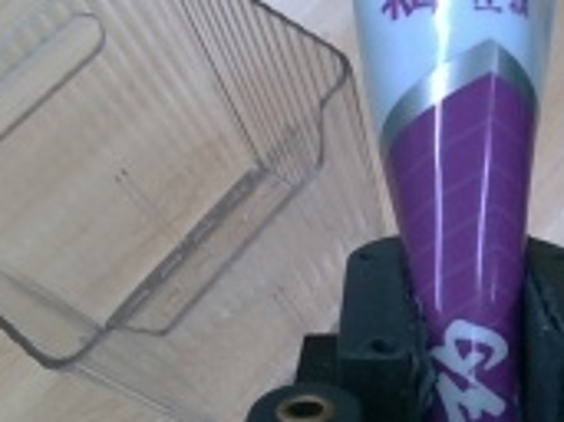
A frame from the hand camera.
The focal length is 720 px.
The camera depth at the spot at (110,84) is 24.7 cm.
Measured point to point, the spot at (371,344) and the spot at (387,390) are 0.5 cm apart.
Looking at the spot at (41,304) and the spot at (371,344), the camera sits closer to the spot at (371,344).
Relative to the camera, the spot at (31,199) sits at a depth of 24.8 cm.
